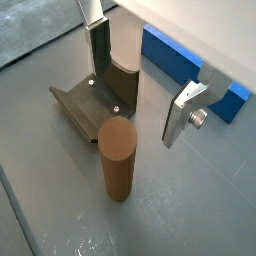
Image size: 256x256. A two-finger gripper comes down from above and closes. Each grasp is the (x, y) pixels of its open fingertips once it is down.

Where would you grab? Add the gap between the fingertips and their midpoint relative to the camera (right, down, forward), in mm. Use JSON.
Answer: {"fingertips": [[91, 157], [144, 154]], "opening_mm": 62, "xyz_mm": [-8, 24, 182]}

